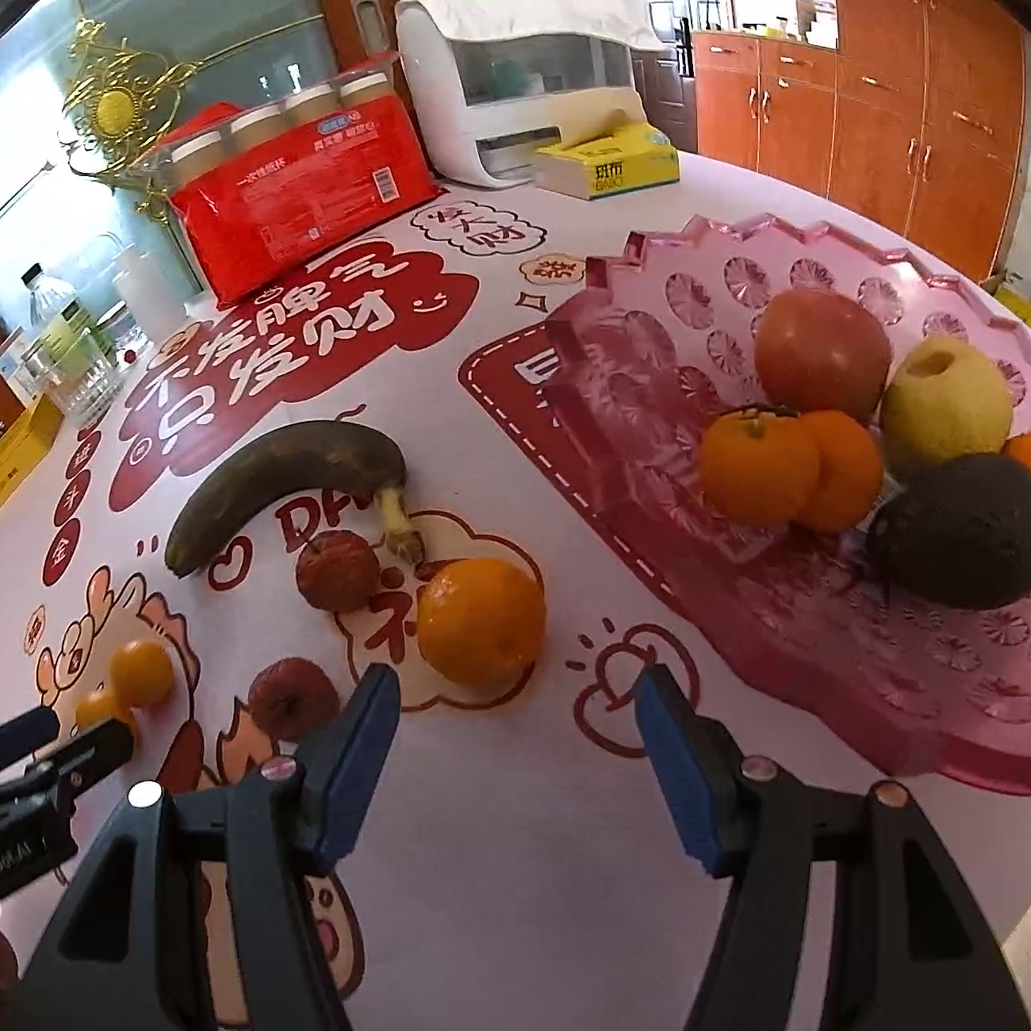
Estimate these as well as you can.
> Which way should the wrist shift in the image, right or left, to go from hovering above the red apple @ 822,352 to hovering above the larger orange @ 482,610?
left
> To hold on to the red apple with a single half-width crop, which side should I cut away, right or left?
left
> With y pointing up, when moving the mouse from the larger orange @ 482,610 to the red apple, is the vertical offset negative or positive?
positive
